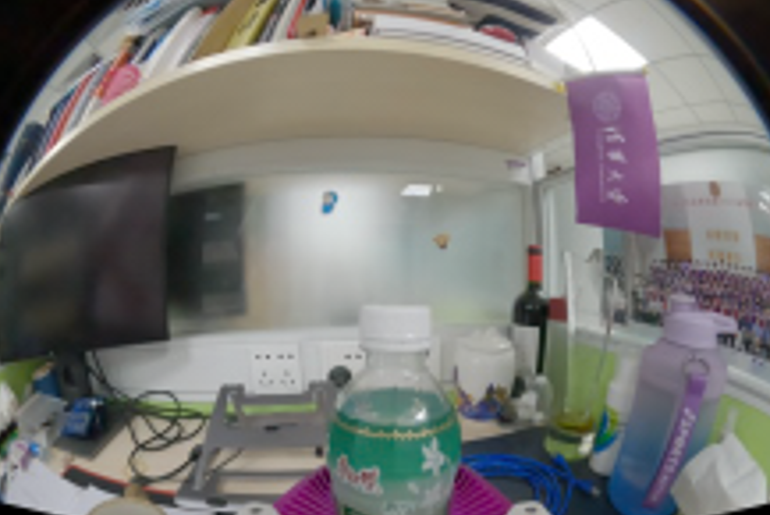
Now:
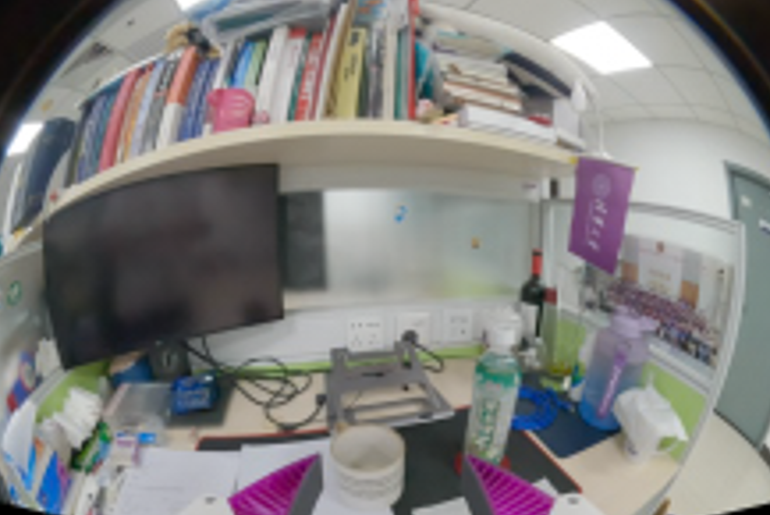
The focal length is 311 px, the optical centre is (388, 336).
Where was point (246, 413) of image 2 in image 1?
[118, 453]
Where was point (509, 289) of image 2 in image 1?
[499, 312]
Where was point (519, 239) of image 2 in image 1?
[509, 238]
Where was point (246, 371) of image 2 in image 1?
[141, 404]
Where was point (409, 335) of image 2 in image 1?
[338, 374]
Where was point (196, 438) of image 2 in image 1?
[67, 464]
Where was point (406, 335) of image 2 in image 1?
[333, 374]
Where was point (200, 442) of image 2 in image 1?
[67, 469]
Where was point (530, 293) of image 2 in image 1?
[527, 310]
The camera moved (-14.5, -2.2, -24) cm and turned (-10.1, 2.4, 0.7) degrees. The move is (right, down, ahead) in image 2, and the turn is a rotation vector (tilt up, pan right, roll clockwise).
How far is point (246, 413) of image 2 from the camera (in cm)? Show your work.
In image 1: (118, 453)
Lens distortion: too large to triangulate
Depth ≈ 55.7 cm
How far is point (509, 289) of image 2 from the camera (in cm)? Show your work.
In image 1: (499, 312)
Lens distortion: too large to triangulate
Depth ≈ 79.0 cm
